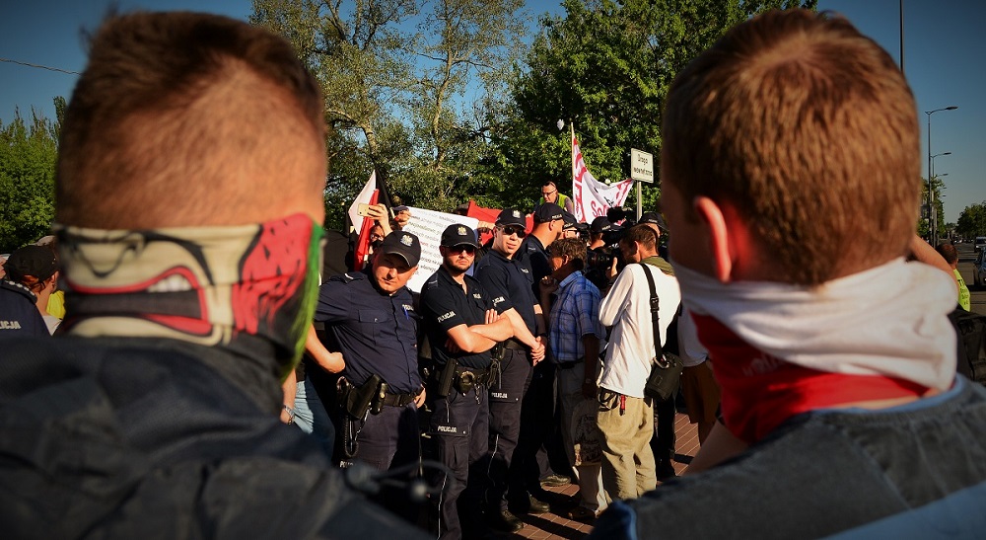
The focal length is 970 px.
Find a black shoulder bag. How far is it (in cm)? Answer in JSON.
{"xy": [661, 358], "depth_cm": 485.9}
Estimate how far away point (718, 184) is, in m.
1.282
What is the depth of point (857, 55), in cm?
126.2
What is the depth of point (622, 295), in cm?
475.2
